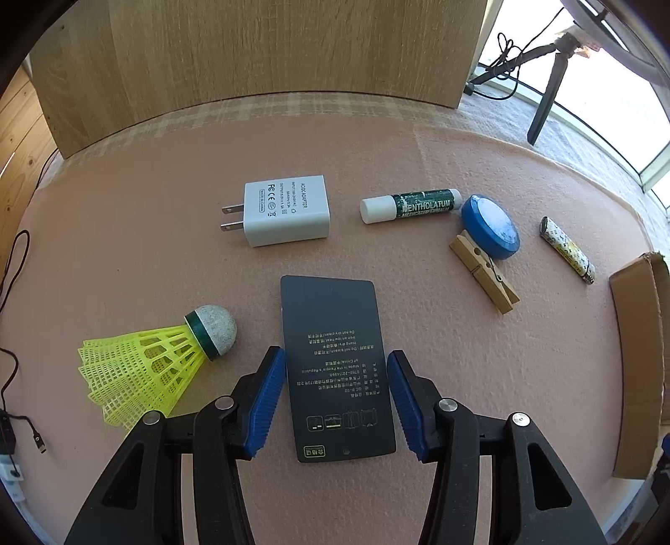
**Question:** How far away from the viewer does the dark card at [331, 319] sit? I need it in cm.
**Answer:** about 13.1 cm

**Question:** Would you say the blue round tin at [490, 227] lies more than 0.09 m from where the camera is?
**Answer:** yes

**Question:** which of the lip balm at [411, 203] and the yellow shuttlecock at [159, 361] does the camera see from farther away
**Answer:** the lip balm

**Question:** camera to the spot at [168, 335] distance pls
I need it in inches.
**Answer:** about 4.0 in

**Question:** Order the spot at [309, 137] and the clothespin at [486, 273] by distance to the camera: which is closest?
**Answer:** the clothespin at [486, 273]

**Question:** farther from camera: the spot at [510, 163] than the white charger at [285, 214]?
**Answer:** yes

